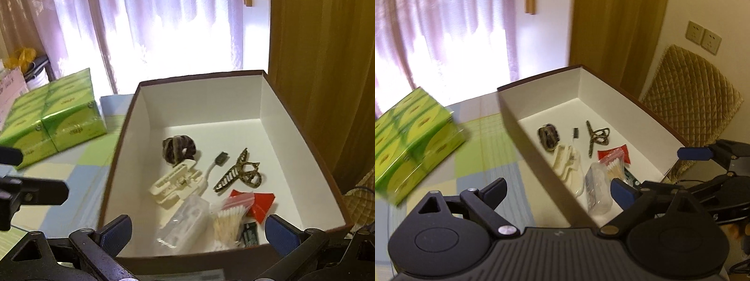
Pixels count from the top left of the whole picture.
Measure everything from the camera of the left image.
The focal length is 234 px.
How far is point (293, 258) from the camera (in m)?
0.069
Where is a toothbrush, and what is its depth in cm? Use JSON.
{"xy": [217, 162], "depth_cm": 39.5}
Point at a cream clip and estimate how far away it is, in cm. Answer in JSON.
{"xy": [176, 184], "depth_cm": 34.2}
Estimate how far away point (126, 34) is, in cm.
121.7
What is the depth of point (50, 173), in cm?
42.6
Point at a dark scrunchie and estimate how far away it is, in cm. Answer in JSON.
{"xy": [178, 147], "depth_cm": 36.8}
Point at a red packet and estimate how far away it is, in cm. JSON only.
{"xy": [262, 199], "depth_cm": 30.6}
